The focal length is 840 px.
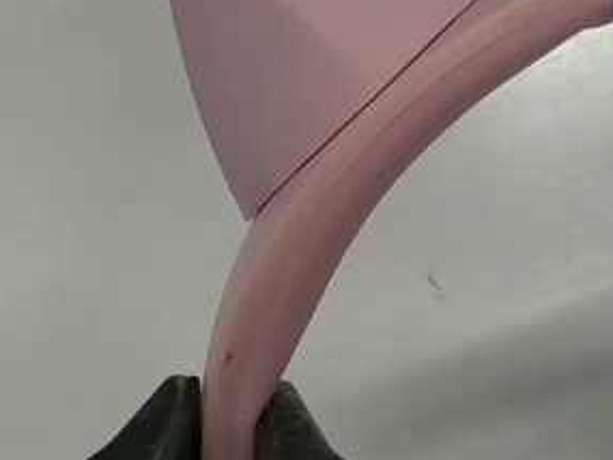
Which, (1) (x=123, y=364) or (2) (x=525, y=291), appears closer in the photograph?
(2) (x=525, y=291)

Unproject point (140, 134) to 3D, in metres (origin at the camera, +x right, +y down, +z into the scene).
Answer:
(-0.067, -0.038, 0.339)

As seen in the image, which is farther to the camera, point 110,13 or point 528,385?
point 110,13

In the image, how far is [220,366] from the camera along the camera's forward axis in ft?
0.396

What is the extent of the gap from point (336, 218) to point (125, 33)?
25.4 cm

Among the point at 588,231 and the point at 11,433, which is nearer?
the point at 588,231

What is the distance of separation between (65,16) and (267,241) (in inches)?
10.53

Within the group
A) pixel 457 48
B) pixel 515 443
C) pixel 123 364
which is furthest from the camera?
pixel 123 364

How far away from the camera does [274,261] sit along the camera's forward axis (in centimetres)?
11.7

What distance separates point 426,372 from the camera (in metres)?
0.302

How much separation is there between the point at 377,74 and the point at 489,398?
0.207 metres

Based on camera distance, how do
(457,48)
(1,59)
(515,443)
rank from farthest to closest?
(1,59)
(515,443)
(457,48)

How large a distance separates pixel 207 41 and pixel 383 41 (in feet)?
0.091

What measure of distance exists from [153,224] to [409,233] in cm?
10.1

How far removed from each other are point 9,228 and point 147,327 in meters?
0.076

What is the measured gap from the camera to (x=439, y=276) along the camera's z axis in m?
0.305

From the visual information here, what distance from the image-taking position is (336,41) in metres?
0.116

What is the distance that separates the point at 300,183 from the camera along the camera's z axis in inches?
4.64

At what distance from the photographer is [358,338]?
0.309 m

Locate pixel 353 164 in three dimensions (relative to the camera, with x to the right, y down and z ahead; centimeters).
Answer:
(0.6, -0.9, 11.4)

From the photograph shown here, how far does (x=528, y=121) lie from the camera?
0.302 m

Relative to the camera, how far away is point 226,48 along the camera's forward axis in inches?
4.94

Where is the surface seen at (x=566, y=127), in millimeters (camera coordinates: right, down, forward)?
(89, -35, 299)
